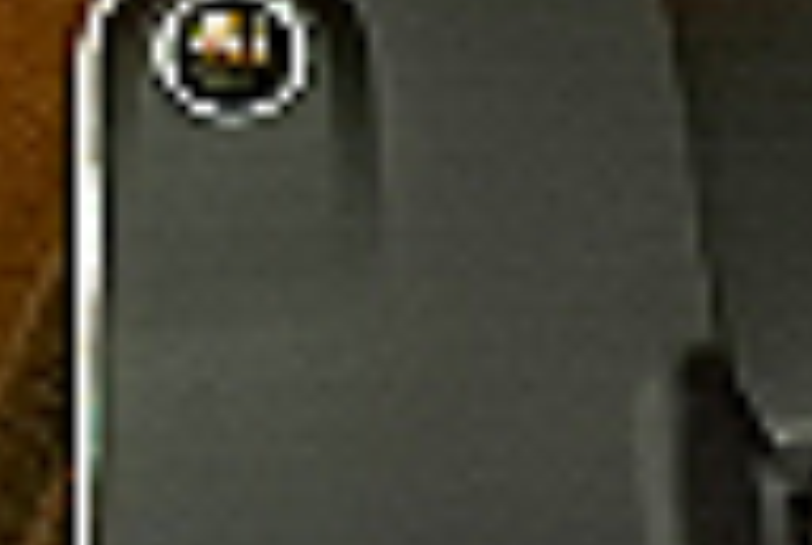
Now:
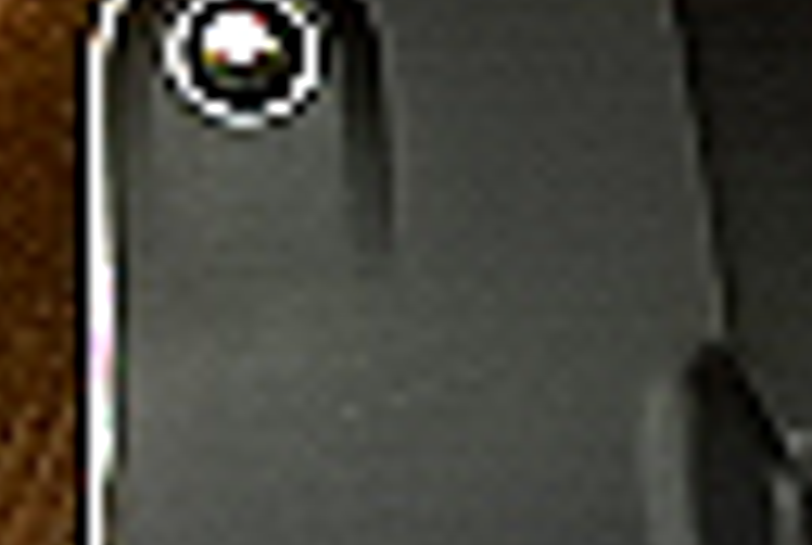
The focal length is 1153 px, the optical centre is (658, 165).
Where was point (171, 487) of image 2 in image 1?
[160, 490]
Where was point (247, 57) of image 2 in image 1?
[234, 57]
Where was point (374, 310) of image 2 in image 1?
[363, 311]
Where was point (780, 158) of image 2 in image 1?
[769, 156]
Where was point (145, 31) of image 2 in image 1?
[133, 31]
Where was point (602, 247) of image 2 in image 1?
[592, 246]
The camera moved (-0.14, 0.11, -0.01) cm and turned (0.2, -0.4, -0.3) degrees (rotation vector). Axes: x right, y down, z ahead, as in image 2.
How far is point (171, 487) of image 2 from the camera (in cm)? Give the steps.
In image 1: (160, 490)
Lens distortion: small
Corrected for the turn = (160, 490) rotated by (-0.2, 0.4, 0.3) degrees = (167, 491)
Shift in x = 167 − 171 = -4 px, too small to triangulate
Estimated depth ≈ 39.4 cm
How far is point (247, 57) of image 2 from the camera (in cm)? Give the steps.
In image 1: (234, 57)
Lens distortion: small
Corrected for the turn = (234, 57) rotated by (-0.2, 0.4, 0.3) degrees = (244, 59)
Shift in x = 244 − 247 = -3 px, too small to triangulate
Estimated depth ≈ 43.2 cm
